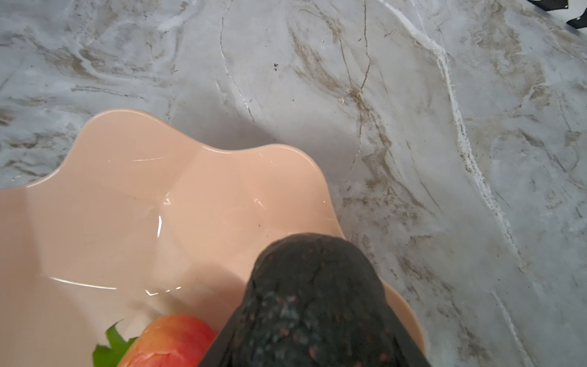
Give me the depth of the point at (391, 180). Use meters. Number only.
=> 0.205
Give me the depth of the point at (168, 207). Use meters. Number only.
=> 0.164
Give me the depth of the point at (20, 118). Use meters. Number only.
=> 0.205
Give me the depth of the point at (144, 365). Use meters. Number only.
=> 0.128
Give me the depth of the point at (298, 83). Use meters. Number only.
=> 0.221
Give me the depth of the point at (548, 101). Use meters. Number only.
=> 0.227
